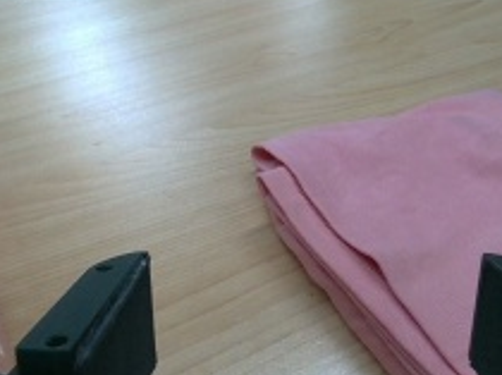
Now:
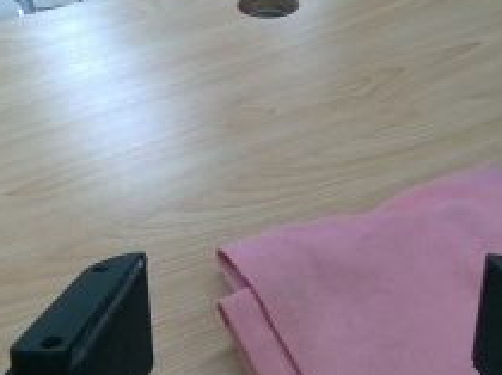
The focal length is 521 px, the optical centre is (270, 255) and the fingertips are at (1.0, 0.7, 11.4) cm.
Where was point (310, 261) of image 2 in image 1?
[334, 150]
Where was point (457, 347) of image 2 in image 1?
[460, 212]
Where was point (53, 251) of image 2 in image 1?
[106, 158]
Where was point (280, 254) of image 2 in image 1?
[309, 145]
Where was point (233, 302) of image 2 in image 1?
[270, 176]
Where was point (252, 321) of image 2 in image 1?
[287, 189]
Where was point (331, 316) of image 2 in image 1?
[353, 189]
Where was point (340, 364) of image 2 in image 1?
[362, 221]
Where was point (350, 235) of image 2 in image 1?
[368, 132]
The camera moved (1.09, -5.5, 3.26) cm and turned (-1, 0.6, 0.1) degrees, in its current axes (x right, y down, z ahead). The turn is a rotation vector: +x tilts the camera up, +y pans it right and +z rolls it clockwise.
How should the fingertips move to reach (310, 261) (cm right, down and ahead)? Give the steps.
Same point in image 1: (334, 150)
Lens distortion: small
Without the rotation = (334, 150) rotated by (1, -0.6, -0.1) degrees = (329, 141)
Shift in y = 141 - 261 = -120 px
Pixels from centre = 141 - 255 = -114 px
Depth = (focal length · move down - pixels from centre · move ahead) / shift = (521 · (-5.5) - (-114) · 3.26) / (-120) = (-2865.5 - (-371.64)) / (-120) = -2493.86 / (-120) = 20.8 cm
Right of the camera = (x - centre x) · depth / focal length = (310 - 270) · 20.8 / 521 = 1.6 cm
Down from the camera = (y - centre y) · depth / focal length = (261 - 255) · 20.8 / 521 = 0.2 cm
From the fingertips = (right, down, depth) - fingertips = (1.6, 0.2, 20.8) - (1.0, 0.7, 11.4) = (0.6, -0.5, 9.4) cm
Between the fingers? no
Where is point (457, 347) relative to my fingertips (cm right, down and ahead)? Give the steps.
Same point in image 1: (460, 212)
Lens distortion: small
Without the rotation = (460, 212) rotated by (1, -0.6, -0.1) degrees = (454, 203)
Shift in y = 203 - 347 = -144 px
Pixels from centre = 203 - 255 = -52 px
Depth = (focal length · move down - pixels from centre · move ahead) / shift = (521 · (-5.5) - (-52) · 3.26) / (-144) = (-2865.5 - (-169.52)) / (-144) = -2695.98 / (-144) = 18.7 cm
Right of the camera = (x - centre x) · depth / focal length = (457 - 270) · 18.7 / 521 = 6.7 cm
Down from the camera = (y - centre y) · depth / focal length = (347 - 255) · 18.7 / 521 = 3.3 cm
From the fingertips = (right, down, depth) - fingertips = (6.7, 3.3, 18.7) - (1.0, 0.7, 11.4) = (5.7, 2.6, 7.3) cm
Between the fingers? no
